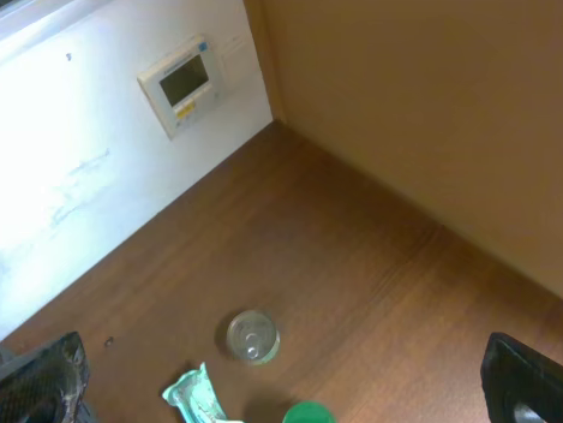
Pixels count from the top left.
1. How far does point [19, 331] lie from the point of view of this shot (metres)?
0.668 metres.
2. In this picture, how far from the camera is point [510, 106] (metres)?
0.427 metres.
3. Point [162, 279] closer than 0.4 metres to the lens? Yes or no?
No.
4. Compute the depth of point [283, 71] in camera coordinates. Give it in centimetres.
71.6 centimetres.
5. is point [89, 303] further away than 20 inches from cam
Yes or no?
Yes.
